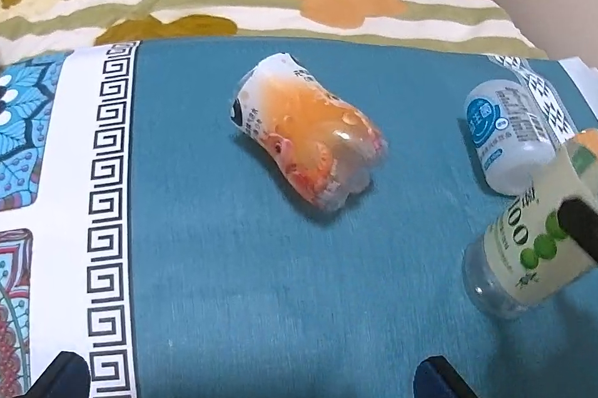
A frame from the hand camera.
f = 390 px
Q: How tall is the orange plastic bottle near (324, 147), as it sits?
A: 5.8 centimeters.
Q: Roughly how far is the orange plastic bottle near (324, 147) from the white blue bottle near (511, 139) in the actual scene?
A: 14.6 centimeters.
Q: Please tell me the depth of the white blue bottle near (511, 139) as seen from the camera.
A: 21.7 centimeters.
